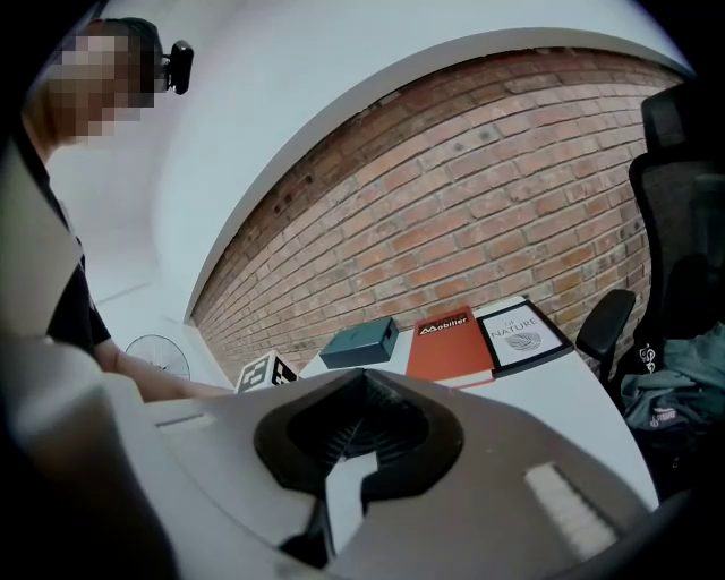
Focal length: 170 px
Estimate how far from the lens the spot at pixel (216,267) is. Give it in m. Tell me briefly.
Roughly 0.940 m.
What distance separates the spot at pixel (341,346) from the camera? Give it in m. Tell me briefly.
About 0.537 m.
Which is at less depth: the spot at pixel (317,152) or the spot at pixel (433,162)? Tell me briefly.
The closer one is the spot at pixel (433,162).
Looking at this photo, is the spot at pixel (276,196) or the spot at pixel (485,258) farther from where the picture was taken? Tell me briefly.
I think the spot at pixel (276,196).
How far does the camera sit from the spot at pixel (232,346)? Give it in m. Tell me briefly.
Maybe 1.248 m.
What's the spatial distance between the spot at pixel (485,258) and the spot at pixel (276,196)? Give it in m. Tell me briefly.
Close to 0.771 m.
